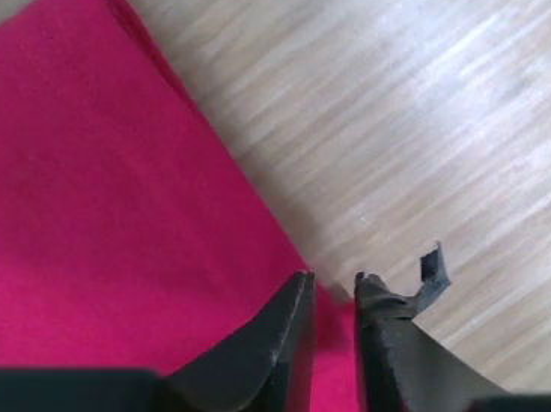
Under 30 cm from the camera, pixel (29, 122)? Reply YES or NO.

YES

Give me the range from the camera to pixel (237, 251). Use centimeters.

17.0 cm

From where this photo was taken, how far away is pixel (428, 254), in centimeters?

17.4 cm

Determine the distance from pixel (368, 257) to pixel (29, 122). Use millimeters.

98 mm

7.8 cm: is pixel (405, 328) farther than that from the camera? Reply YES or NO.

YES

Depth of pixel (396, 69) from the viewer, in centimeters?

15.8 cm

